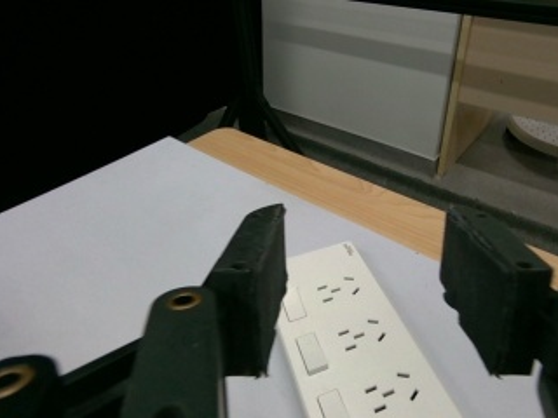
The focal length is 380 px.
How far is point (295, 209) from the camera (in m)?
0.42
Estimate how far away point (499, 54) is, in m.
1.20
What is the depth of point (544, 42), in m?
1.12
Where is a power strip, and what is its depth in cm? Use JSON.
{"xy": [365, 377], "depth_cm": 24.1}
